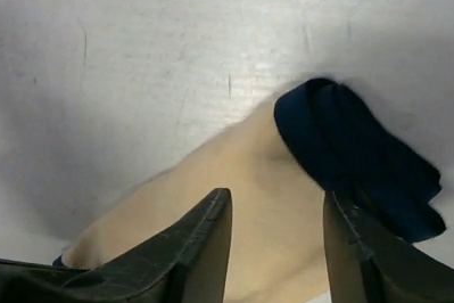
(1) left/right distance from the fingertips to the tan cloth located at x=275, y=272
Give it in cm. Positive means right.
Solution: 0.2
